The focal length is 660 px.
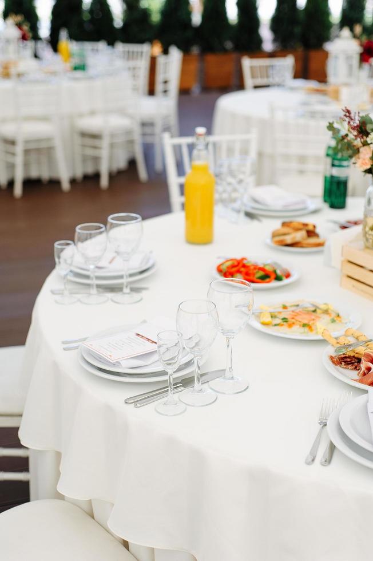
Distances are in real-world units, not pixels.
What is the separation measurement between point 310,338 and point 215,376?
0.83 ft

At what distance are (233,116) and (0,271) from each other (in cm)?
197

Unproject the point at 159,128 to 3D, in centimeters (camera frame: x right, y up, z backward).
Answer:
(-27, 156, -681)

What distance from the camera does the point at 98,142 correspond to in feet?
21.5

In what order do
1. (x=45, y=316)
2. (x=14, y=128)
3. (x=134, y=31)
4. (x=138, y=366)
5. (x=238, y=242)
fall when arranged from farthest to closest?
(x=134, y=31)
(x=14, y=128)
(x=238, y=242)
(x=45, y=316)
(x=138, y=366)

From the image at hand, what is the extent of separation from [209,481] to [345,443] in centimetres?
24

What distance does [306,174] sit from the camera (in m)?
4.31

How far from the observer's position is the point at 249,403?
125 cm

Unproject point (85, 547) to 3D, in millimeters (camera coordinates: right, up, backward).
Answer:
(-201, -531, -1317)

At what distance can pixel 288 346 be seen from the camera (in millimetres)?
1464

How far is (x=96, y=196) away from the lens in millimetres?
6027

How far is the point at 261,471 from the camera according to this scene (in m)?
1.08

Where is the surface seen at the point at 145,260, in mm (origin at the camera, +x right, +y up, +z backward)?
(-117, 58, -1894)

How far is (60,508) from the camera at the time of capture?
4.67 ft

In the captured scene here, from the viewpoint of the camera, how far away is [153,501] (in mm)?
1196

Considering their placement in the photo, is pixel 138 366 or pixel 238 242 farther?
pixel 238 242

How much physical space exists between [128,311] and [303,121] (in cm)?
296

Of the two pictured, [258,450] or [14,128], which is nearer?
[258,450]

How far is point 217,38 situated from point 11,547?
12.1 meters

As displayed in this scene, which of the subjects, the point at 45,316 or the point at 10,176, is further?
the point at 10,176

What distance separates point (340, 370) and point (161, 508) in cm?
44

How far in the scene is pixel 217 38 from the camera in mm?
12250

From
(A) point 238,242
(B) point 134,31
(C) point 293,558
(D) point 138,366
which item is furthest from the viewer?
(B) point 134,31
